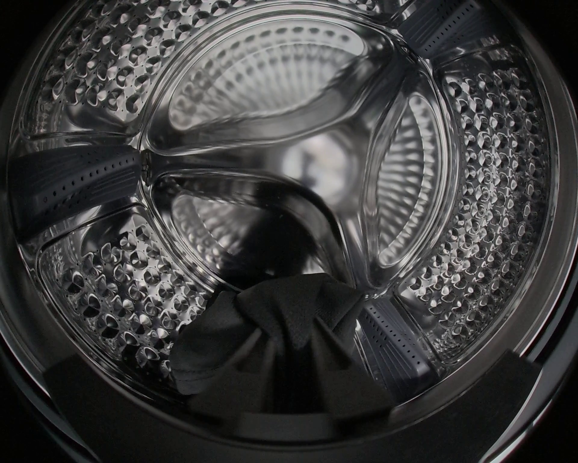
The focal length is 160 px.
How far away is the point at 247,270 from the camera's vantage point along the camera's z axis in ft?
0.838

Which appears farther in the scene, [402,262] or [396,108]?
[402,262]

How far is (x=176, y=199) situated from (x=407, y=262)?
40.8cm

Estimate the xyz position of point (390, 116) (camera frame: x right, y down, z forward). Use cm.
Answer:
(12.8, -14.4, 14.6)

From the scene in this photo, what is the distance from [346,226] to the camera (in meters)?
0.193

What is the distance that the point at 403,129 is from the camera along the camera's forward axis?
0.165 m

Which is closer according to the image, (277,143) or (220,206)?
(277,143)

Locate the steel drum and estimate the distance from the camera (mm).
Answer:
(290, 150), 157 mm

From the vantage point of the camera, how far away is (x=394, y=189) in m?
0.202

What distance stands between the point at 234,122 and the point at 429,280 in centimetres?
36.9

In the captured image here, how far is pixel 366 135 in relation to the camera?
15.0cm

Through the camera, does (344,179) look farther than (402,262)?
No

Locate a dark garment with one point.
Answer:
[282,301]

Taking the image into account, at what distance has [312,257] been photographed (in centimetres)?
23.0

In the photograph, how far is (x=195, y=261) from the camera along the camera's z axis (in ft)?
0.796

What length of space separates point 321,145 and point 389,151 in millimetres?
95

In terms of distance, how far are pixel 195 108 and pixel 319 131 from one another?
0.531 feet

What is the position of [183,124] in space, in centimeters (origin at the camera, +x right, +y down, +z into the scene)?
(-13.9, -14.0, 15.5)

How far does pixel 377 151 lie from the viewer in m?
0.159
